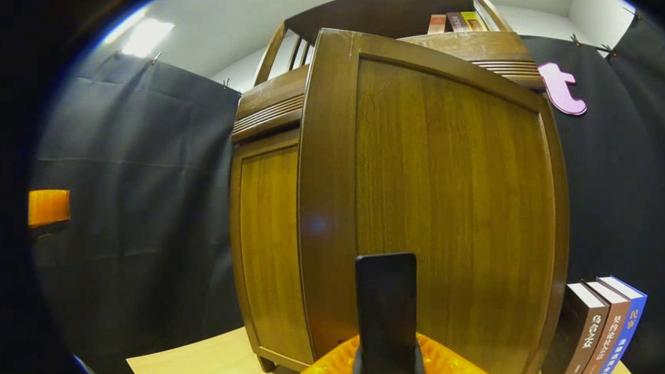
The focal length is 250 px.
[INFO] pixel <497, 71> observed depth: 0.248 m.
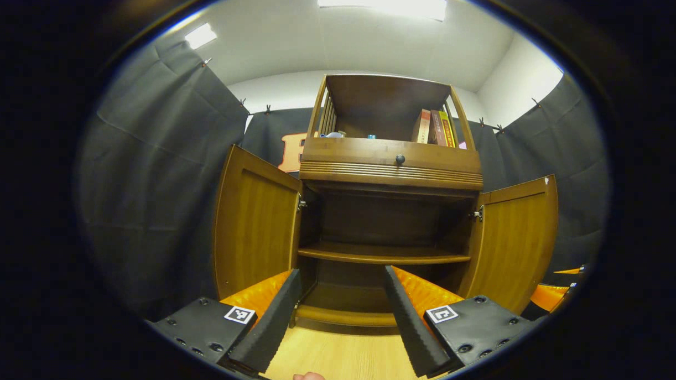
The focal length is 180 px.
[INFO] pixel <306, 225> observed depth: 0.600 m.
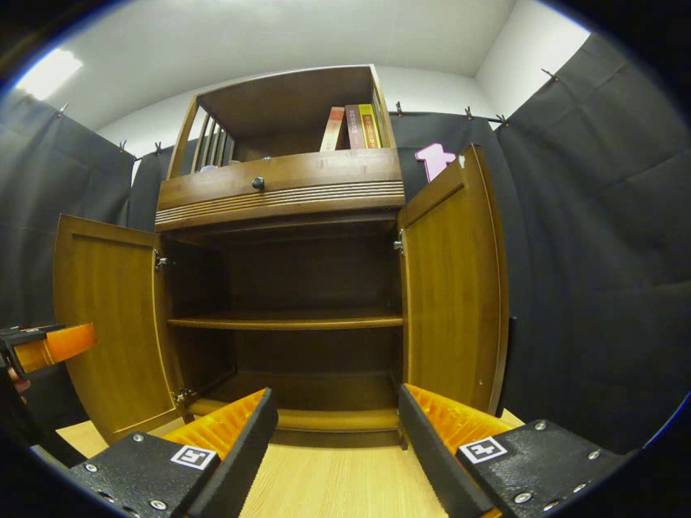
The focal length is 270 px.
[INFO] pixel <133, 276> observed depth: 0.418 m.
